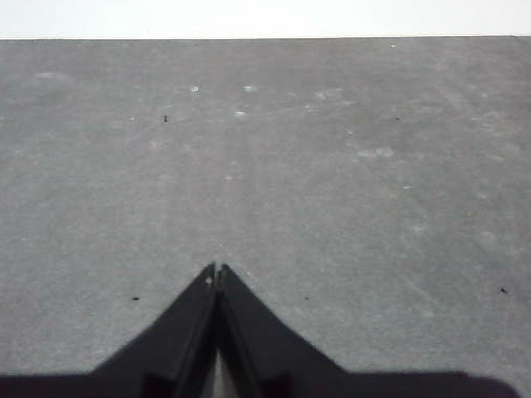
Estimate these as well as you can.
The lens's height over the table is 20.8 centimetres.
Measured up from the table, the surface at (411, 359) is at 0.0 centimetres.
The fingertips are 11.3 centimetres off the table.
